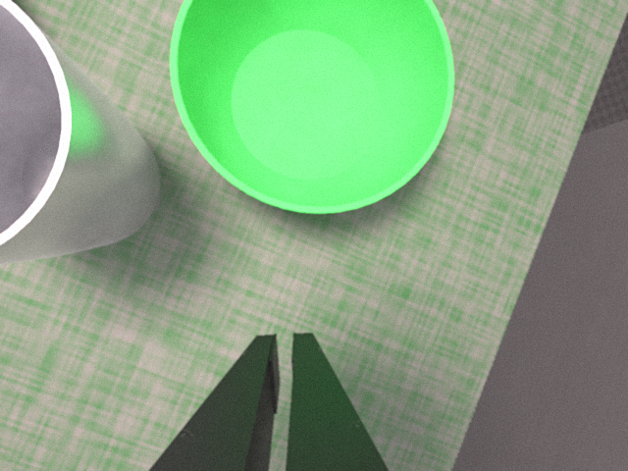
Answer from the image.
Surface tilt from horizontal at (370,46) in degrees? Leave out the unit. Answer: 49
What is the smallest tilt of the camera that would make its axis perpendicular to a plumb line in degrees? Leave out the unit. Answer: 82
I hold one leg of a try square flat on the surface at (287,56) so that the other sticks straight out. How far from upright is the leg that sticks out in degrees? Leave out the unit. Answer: 0
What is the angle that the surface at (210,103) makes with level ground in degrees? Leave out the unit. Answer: 56
